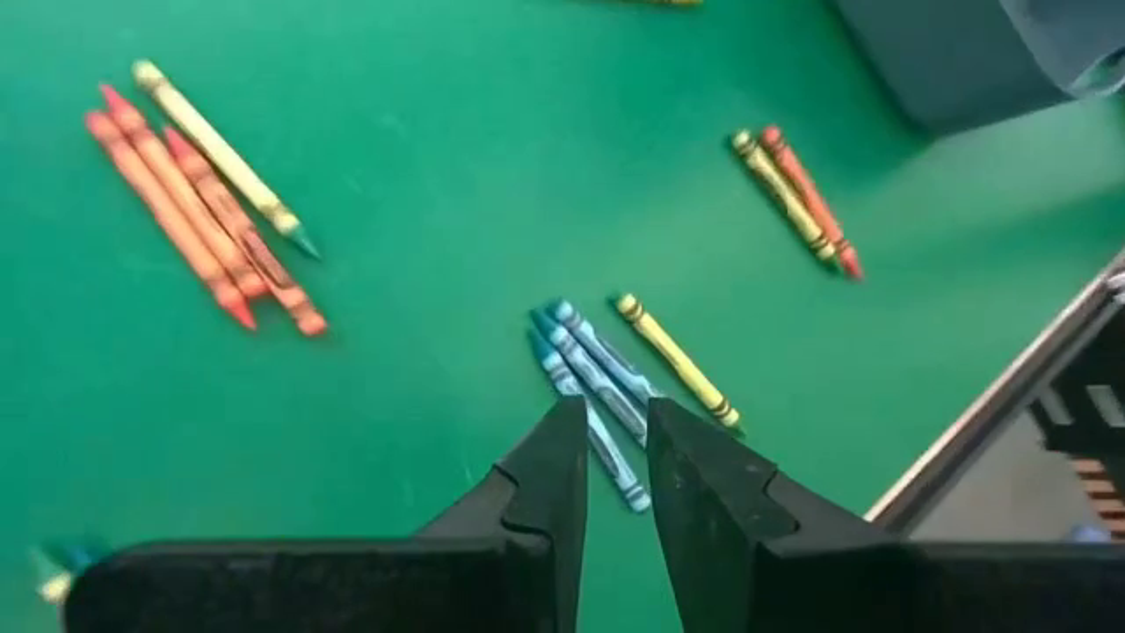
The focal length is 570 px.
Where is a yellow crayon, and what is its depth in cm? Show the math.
Position in the image: (626, 305)
Opposite edges: (621, 298), (736, 424)
Size in pixels = sqrt((736 - 621)^2 + (424 - 298)^2) = 171 px
True size ≈ 8.0 cm
Depth = focal length * true size / size in pixels = 570 * 8.0 / 171 = 26.7 cm
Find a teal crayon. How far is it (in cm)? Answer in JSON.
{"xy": [630, 378], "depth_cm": 24.8}
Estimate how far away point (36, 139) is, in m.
0.199
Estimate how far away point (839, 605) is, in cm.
4.5
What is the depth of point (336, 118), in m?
0.230
